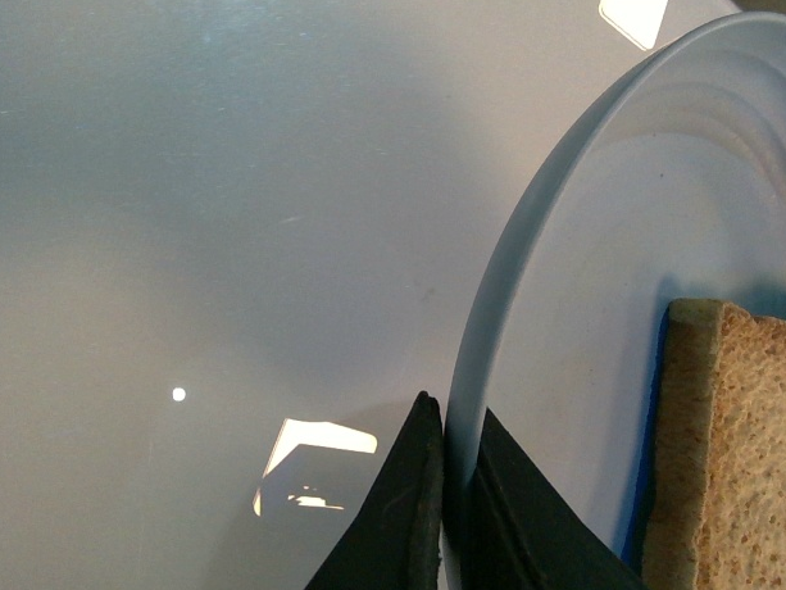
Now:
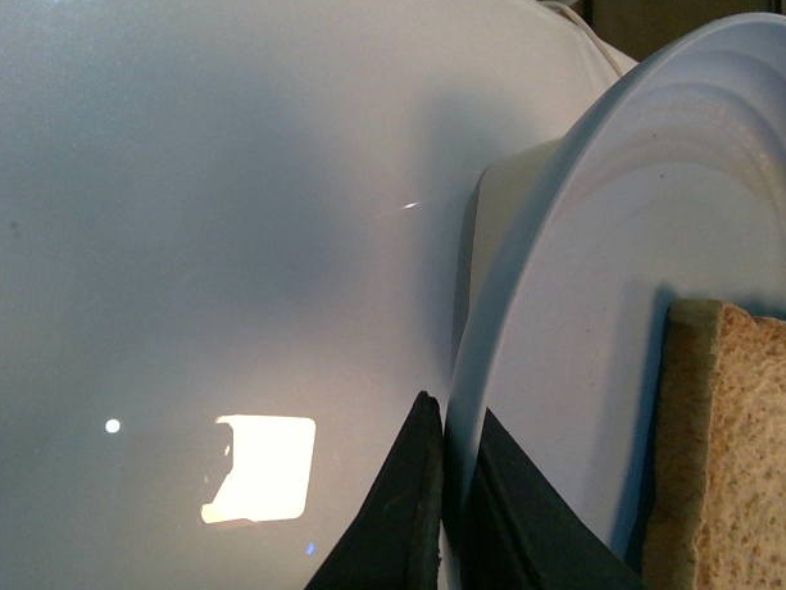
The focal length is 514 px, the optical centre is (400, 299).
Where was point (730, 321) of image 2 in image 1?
moved
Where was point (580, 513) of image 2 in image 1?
moved
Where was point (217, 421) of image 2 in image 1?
hidden
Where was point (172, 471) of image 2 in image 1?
hidden
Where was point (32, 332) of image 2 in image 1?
hidden
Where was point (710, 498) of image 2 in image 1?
moved
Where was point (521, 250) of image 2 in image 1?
moved
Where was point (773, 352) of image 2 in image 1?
moved
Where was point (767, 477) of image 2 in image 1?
moved
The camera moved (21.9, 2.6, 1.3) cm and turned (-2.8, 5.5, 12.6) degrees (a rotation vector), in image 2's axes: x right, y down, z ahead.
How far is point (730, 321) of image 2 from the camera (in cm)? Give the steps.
Same point in image 1: it moved, so can't triangulate
Estimated depth ≈ 15.1 cm
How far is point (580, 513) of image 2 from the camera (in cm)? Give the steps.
Same point in image 1: it moved, so can't triangulate
Estimated depth ≈ 13.1 cm
